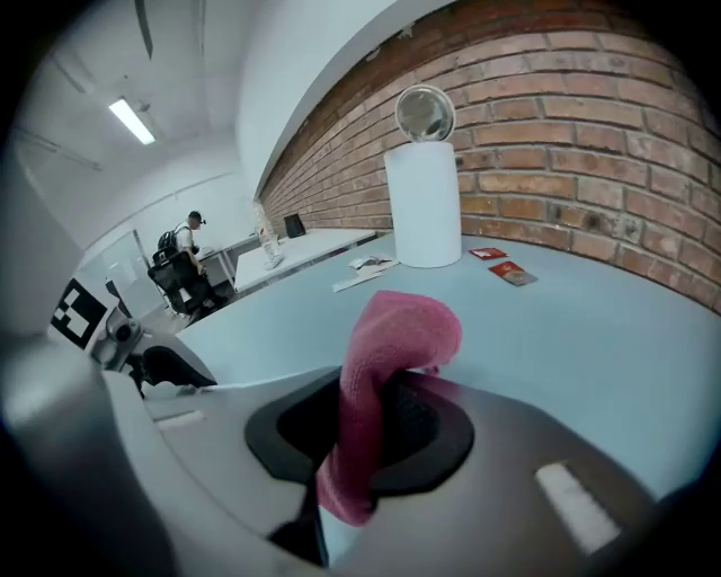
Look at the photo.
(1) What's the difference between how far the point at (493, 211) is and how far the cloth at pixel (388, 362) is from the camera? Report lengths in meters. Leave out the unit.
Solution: 0.262
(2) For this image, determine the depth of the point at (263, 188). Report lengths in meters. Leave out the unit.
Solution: 2.295
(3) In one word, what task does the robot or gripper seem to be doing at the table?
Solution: Wiping
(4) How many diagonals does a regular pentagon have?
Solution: A regular pentagon has five diagonals.
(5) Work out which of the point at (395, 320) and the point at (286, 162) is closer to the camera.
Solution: point at (395, 320)
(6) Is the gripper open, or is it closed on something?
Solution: Closed on something
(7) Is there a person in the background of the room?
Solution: Yes, someone is in the background on the left.
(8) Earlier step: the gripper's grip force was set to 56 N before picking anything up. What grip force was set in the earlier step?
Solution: 56 N
